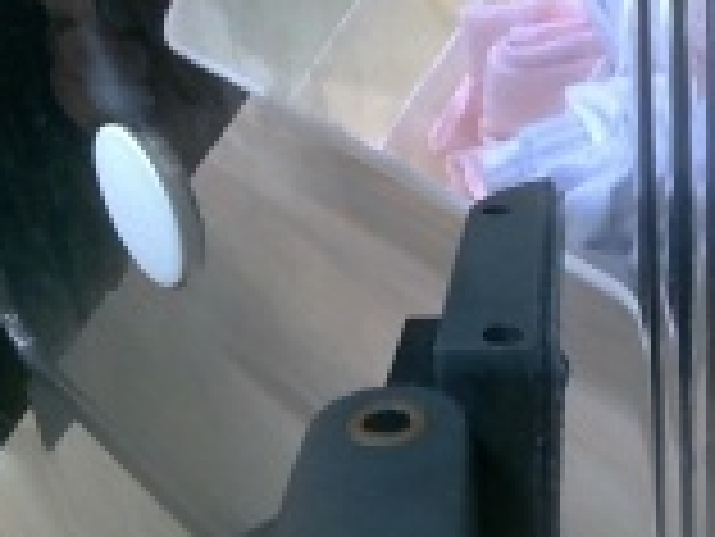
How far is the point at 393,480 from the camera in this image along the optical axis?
0.067 metres

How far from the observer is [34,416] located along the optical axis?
0.461 metres

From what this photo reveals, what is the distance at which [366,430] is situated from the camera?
0.073m

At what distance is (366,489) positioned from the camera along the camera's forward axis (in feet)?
0.217

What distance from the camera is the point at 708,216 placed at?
0.268 feet
